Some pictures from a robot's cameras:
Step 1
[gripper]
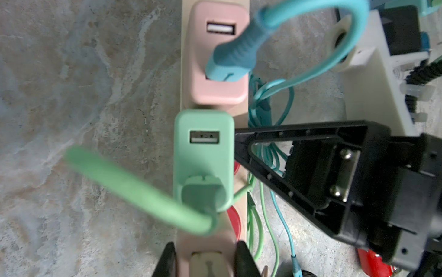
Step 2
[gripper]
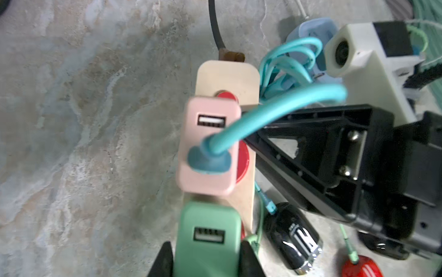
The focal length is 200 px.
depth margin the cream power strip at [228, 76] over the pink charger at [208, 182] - 57 millimetres.
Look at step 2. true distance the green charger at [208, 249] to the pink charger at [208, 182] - 24 millimetres.
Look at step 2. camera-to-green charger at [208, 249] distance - 80 millimetres.
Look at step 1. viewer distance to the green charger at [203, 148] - 85 millimetres.
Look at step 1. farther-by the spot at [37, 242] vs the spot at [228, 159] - 59 millimetres.
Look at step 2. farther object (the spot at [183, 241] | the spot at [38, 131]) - The spot at [38, 131].
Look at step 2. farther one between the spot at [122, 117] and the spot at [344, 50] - The spot at [122, 117].
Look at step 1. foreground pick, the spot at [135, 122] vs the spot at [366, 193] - The spot at [366, 193].
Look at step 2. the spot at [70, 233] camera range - 179 millimetres.
